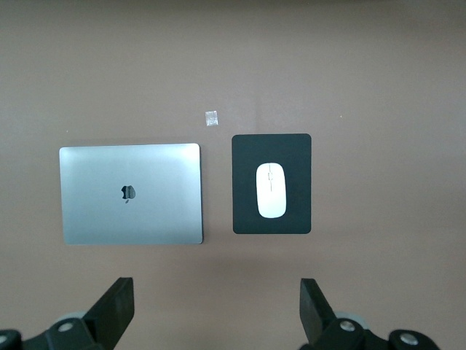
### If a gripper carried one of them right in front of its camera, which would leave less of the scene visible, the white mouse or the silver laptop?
the silver laptop

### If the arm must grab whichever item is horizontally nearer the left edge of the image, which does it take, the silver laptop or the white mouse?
the silver laptop

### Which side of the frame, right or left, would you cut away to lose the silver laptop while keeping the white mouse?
left

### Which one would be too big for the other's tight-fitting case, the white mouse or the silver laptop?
the silver laptop

